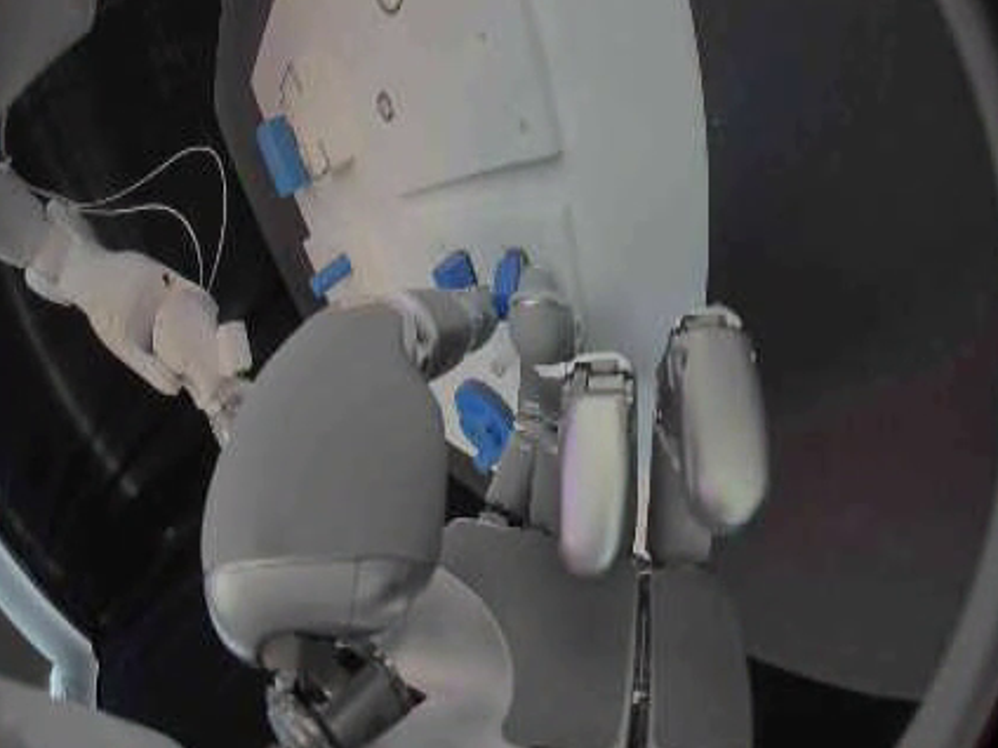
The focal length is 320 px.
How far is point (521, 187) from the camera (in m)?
0.127
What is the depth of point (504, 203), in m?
0.135
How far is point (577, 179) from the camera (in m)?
0.108
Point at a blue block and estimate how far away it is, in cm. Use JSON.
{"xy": [276, 139], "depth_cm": 23.2}
